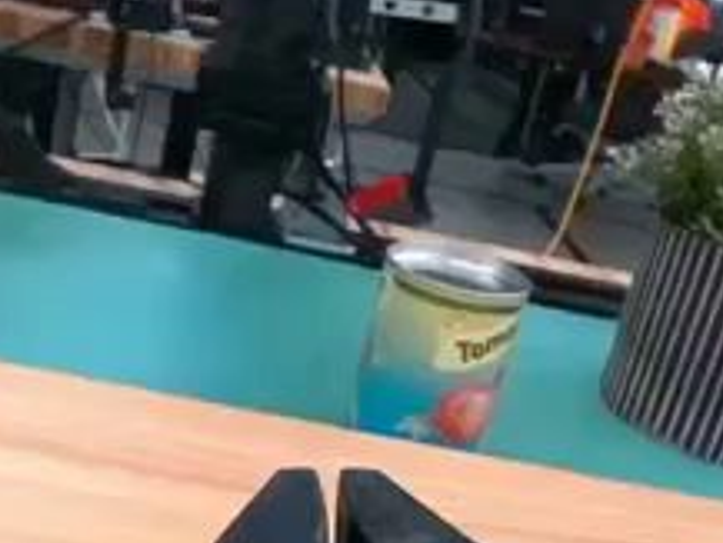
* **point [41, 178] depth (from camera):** 74.2cm.
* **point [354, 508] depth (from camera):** 9.3cm.
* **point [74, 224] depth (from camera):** 72.3cm.
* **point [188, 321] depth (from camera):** 61.1cm.
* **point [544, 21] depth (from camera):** 503.0cm.
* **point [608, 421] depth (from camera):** 62.5cm.
